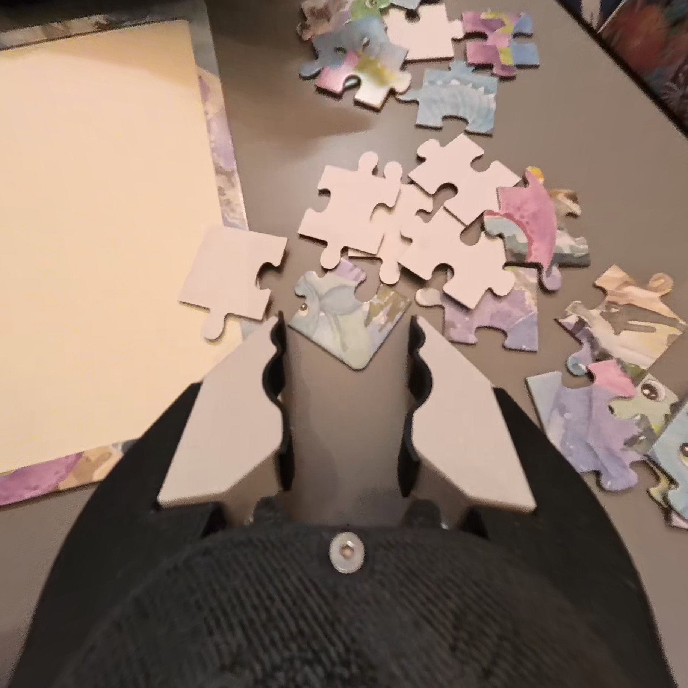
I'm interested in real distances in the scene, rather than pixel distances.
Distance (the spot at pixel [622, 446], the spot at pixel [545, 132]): 18.0 cm
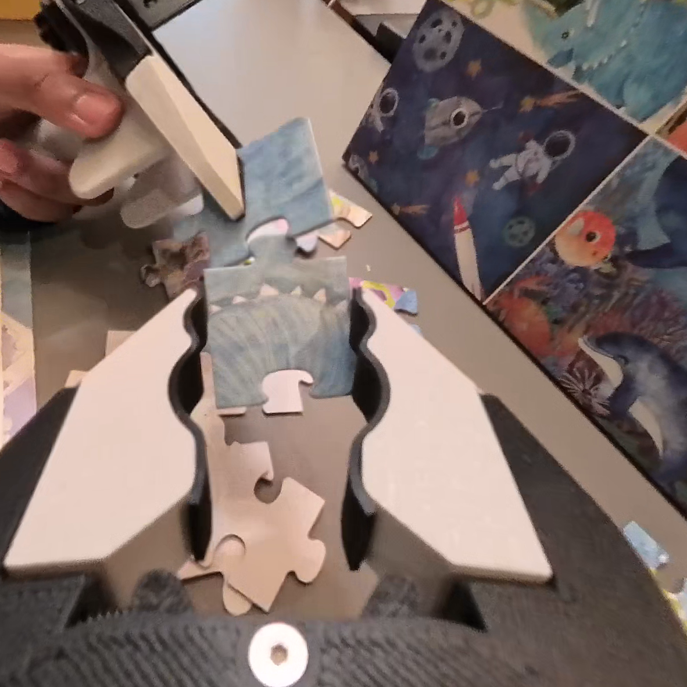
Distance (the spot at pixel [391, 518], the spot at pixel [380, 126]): 29.8 cm
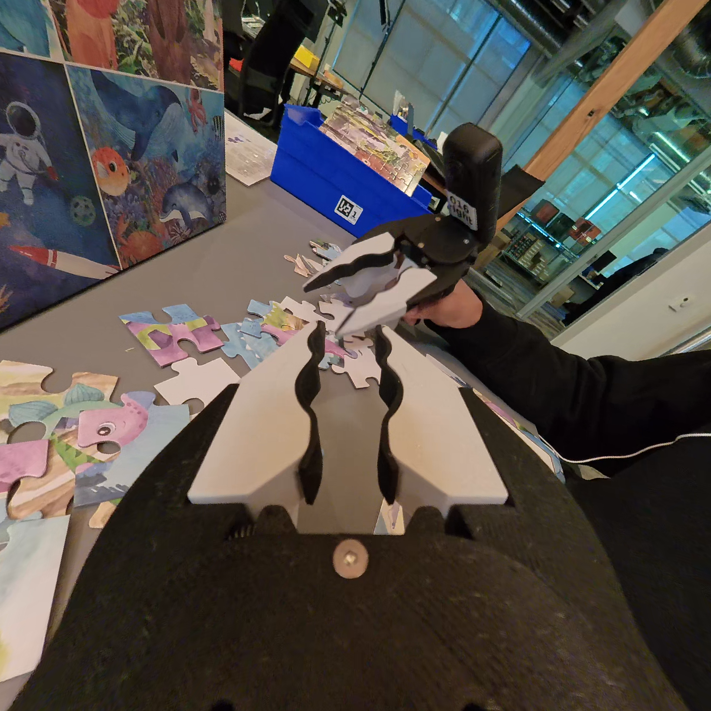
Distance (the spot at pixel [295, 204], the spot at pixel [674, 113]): 572.5 cm
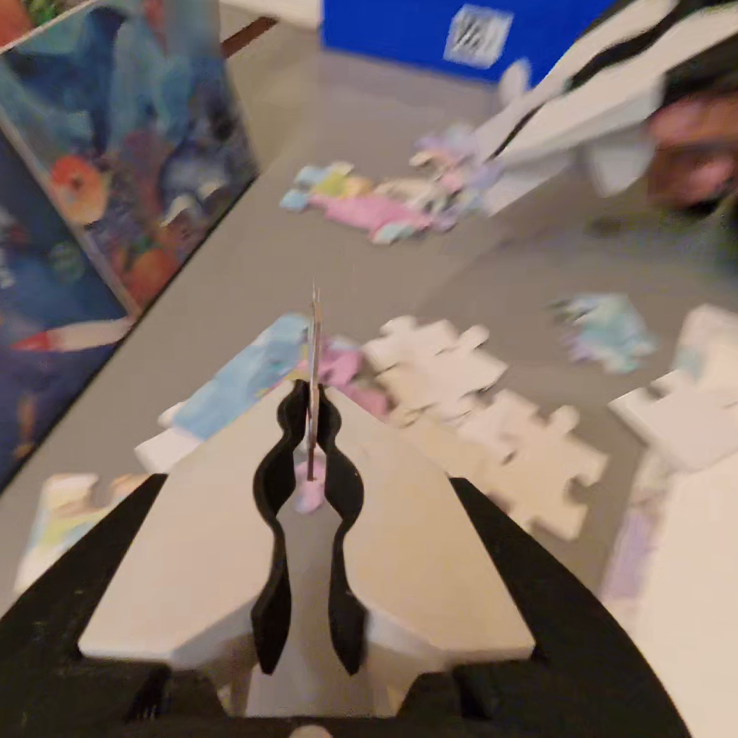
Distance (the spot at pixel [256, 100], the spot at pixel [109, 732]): 43.6 cm
